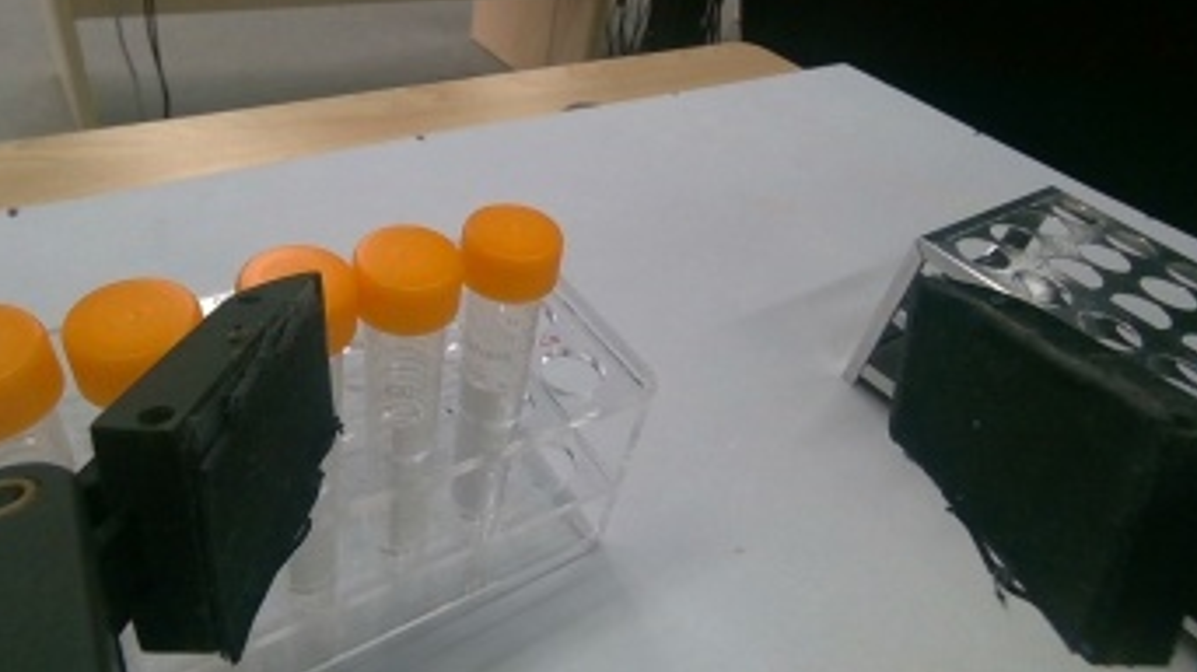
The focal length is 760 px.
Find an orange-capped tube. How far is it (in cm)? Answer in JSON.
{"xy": [124, 323], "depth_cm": 11.9}
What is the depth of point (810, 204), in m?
0.439
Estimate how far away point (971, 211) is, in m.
0.458
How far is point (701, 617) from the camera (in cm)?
22.9
